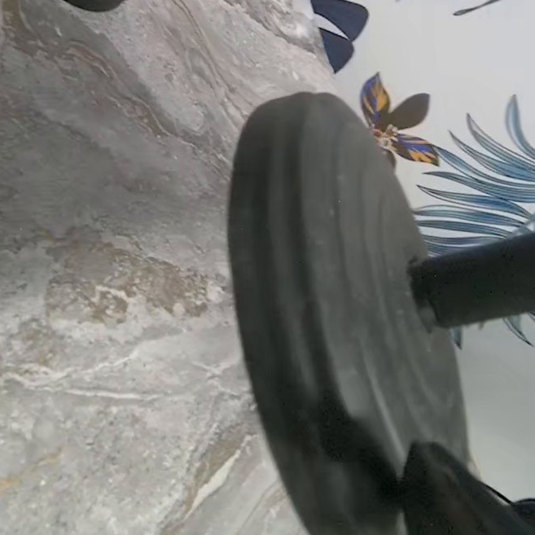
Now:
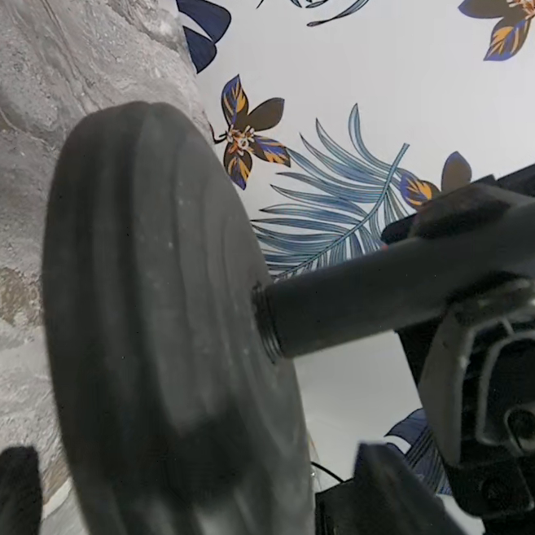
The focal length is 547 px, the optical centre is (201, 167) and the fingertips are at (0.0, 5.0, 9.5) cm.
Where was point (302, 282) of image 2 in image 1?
[459, 257]
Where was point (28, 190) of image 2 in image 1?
[181, 190]
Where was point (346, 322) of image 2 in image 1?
[504, 296]
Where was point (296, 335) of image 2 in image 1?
[452, 308]
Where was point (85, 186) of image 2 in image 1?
[261, 161]
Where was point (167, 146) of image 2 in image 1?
[329, 130]
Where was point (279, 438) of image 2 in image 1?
[430, 393]
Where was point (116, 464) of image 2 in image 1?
[287, 381]
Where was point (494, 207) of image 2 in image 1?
out of view
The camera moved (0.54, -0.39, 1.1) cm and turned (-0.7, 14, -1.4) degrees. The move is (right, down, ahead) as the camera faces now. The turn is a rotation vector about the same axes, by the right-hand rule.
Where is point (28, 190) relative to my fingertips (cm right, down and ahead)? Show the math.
Same point in image 1: (181, 190)
Lens distortion: small
With the camera's turn undone = (181, 190) rotated by (0.7, -14, 1.4) degrees = (43, 182)
Disparity in x = 43 - 28 = 15 px
Pixels from centre = 43 - 201 = -158 px
Depth = (focal length * move right - pixels from centre * move ahead) / disparity = (547 * 0.54 - (-158) * 1.1) / 15 = (295.38 - (-173.8)) / 15 = 469.18 / 15 = 31.3 cm
Right of the camera = (x - centre x) * depth / focal length = (28 - 201) * 31.3 / 547 = -9.9 cm
Down from the camera = (y - centre y) * depth / focal length = (190 - 167) * 31.3 / 547 = 1.3 cm
Offset = (right, down, depth) - fingertips = (-9.9, 1.3, 31.3) - (0.0, 5.0, 9.5) = (-9.9, -3.7, 21.8) cm
Would the fingertips close on that exact spot? no
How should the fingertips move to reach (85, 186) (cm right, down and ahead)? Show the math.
Same point in image 1: (261, 161)
Lens distortion: small
With the camera's turn undone = (261, 161) rotated by (0.7, -14, 1.4) degrees = (127, 154)
Disparity in x = 127 - 85 = 42 px
Pixels from centre = 127 - 201 = -74 px
Depth = (focal length * move right - pixels from centre * move ahead) / disparity = (547 * 0.54 - (-74) * 1.1) / 42 = (295.38 - (-81.4)) / 42 = 376.78 / 42 = 9.0 cm
Right of the camera = (x - centre x) * depth / focal length = (85 - 201) * 9.0 / 547 = -1.9 cm
Down from the camera = (y - centre y) * depth / focal length = (186 - 167) * 9.0 / 547 = 0.3 cm
Offset = (right, down, depth) - fingertips = (-1.9, 0.3, 9.0) - (0.0, 5.0, 9.5) = (-1.9, -4.7, -0.5) cm
Would the fingertips close on that exact spot? no
